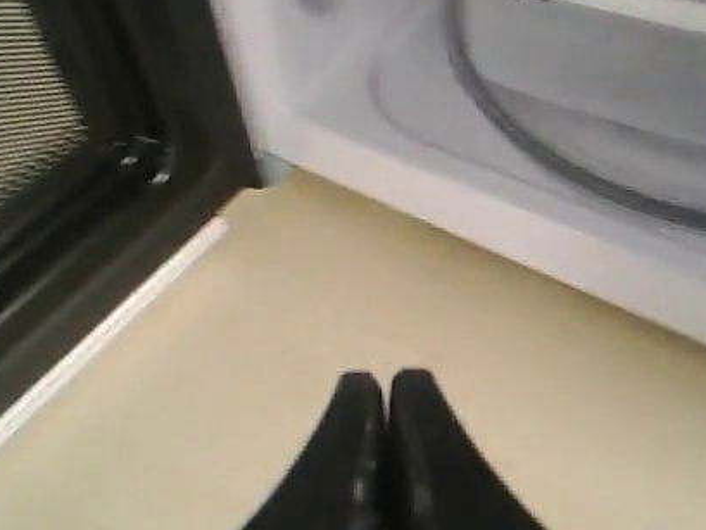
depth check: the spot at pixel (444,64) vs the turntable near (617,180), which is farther the spot at pixel (444,64)
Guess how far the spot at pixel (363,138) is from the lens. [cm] around 33.7 centimetres
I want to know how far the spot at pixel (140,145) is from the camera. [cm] around 32.1 centimetres
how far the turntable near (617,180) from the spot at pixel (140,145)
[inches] around 6.9 inches
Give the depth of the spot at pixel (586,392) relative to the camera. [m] around 0.315 metres
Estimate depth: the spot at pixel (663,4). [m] around 0.264 metres
